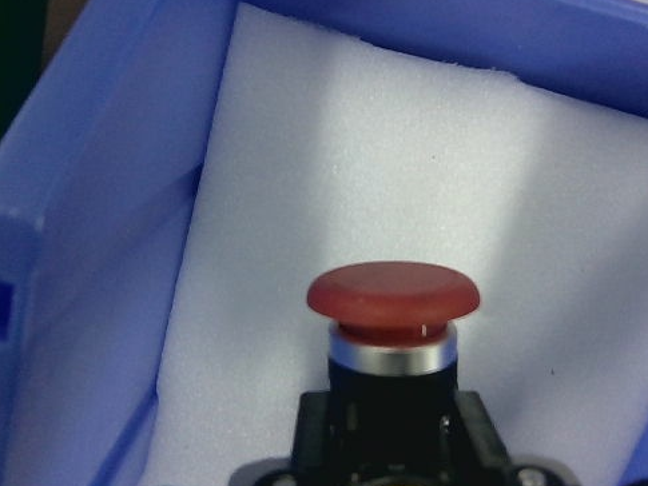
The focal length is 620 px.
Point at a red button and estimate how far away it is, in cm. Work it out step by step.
Position in the image: (384, 302)
Edges: (307, 303), (478, 303)
Size in the image = 478 - 307 = 171 px
Physical size ≈ 4.1 cm
Depth = focal length × physical size / size in the image = 620 × 4.1 / 171 = 14.9 cm
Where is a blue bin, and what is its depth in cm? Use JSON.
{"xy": [612, 6], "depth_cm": 15.7}
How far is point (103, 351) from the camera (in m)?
0.144
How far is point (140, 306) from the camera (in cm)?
17.0
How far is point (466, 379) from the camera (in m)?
0.220
